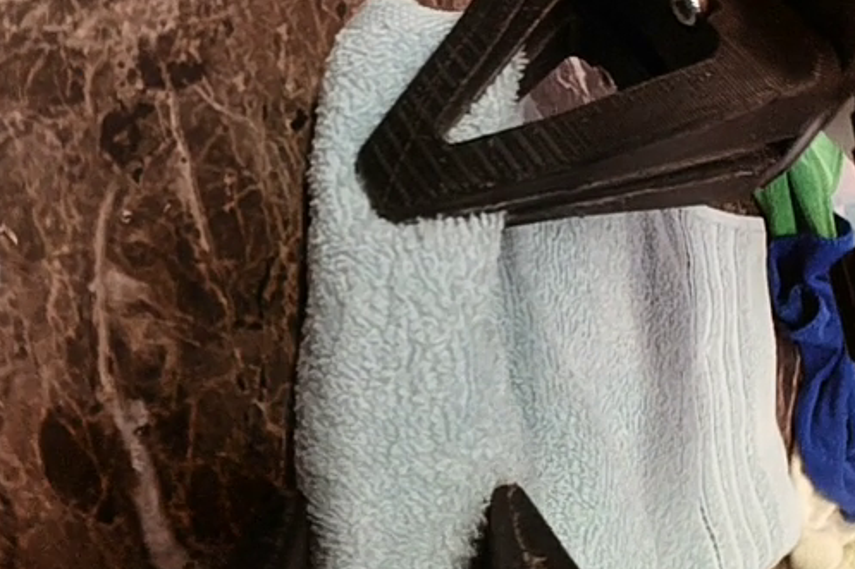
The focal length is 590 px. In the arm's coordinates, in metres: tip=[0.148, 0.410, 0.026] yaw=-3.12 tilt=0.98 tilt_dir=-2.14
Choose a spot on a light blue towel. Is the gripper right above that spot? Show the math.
Light blue towel: pixel (582, 360)
Where the gripper would land: (399, 512)
Gap right in the picture ≈ 0.058 m
Gap up in the picture ≈ 0.029 m
Picture right, in the arm's axes = (cos(yaw), sin(yaw)) = (cos(-3.12), sin(-3.12)) = (-1.000, -0.022)
Picture up, in the arm's axes = (-sin(yaw), cos(yaw)) = (0.022, -1.000)
Move = gap right * picture right + gap up * picture up = 0.058 * (-1.000, -0.022) + 0.029 * (0.022, -1.000) = (-0.057, -0.030) m
Target = tip + move = (0.148, 0.410) + (-0.057, -0.030) = (0.091, 0.380) m
Distance to move = sqrt((-0.057)^2 + (-0.030)^2) = 0.064 m
Lined up (within 0.02 m)? 0.064 >= 0.02, so no
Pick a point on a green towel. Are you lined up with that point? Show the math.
Green towel: pixel (797, 203)
Where the gripper would land: (399, 512)
Gap right in the picture ≈ 0.295 m
Gap up in the picture ≈ 0.118 m
Picture right, in the arm's axes = (cos(yaw), sin(yaw)) = (cos(-3.12), sin(-3.12)) = (-1.000, -0.022)
Picture up, in the arm's axes = (-sin(yaw), cos(yaw)) = (0.022, -1.000)
Move = gap right * picture right + gap up * picture up = 0.295 * (-1.000, -0.022) + 0.118 * (0.022, -1.000) = (-0.292, -0.124) m
Target = tip + move = (0.148, 0.410) + (-0.292, -0.124) = (-0.144, 0.286) m
Distance to move = sqrt((-0.292)^2 + (-0.124)^2) = 0.317 m
Lined up (within 0.02 m)? 0.317 >= 0.02, so no
